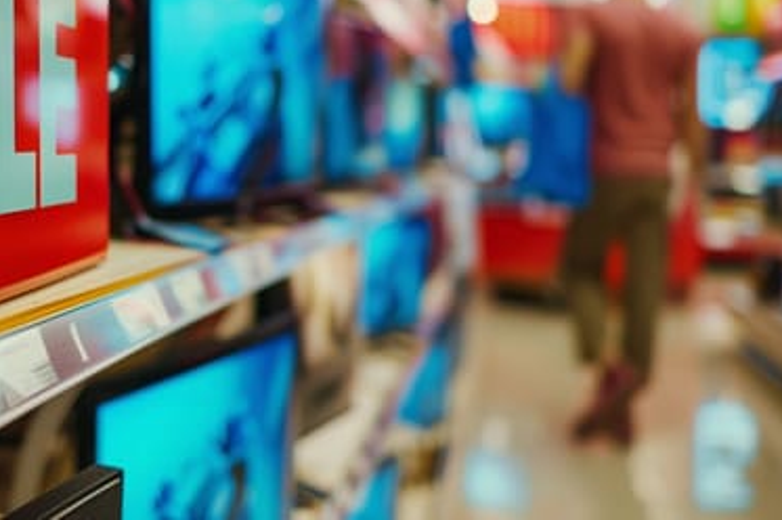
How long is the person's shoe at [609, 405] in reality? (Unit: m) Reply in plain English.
The maximum extent of the person's shoe at [609, 405] is roughly 0.28 m.
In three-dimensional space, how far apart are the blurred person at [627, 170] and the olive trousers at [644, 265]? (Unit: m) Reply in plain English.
The distance separating the blurred person at [627, 170] and the olive trousers at [644, 265] is roughly 0.33 m.
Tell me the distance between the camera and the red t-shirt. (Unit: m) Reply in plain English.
The z-distance from the camera to the red t-shirt is 4.65 m.
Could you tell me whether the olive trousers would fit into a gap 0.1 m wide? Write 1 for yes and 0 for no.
0
